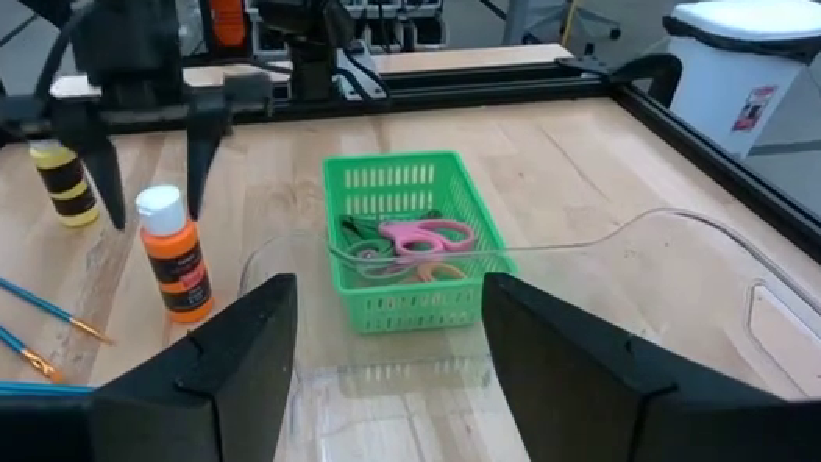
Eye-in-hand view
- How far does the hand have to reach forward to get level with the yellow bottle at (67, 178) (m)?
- 0.306 m
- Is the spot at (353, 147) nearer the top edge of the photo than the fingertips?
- Yes
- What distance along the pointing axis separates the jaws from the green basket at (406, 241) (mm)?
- 241 mm
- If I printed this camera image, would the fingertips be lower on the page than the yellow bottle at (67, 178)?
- Yes
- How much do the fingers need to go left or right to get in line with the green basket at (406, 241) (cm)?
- 3.8 cm to the right
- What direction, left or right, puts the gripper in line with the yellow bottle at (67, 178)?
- Left
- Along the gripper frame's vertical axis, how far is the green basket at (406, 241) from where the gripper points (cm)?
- 9.8 cm down
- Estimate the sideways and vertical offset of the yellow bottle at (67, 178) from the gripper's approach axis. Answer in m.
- 0.238 m to the left; 0.071 m down
